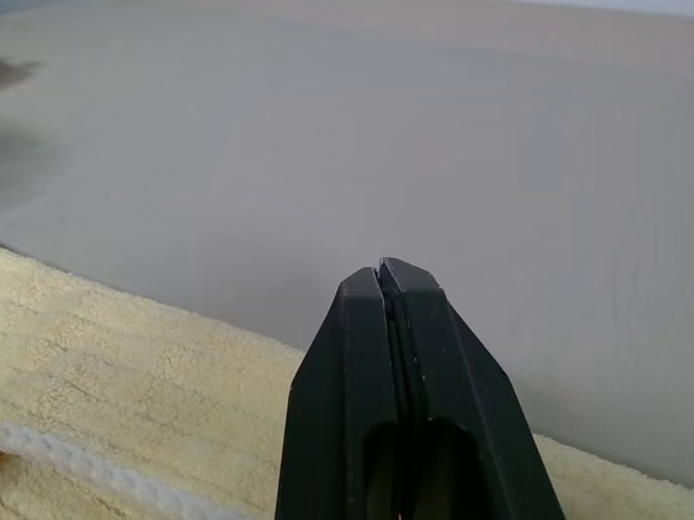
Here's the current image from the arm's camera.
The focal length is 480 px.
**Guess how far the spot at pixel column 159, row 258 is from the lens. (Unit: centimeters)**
21.5 centimeters

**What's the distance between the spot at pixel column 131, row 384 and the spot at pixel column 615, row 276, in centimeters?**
18.8 centimeters

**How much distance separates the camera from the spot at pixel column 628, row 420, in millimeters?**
147 millimeters

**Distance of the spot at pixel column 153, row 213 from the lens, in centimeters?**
24.4 centimeters

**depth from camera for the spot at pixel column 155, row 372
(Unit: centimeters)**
16.2 centimeters

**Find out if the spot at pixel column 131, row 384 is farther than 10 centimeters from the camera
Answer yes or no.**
yes

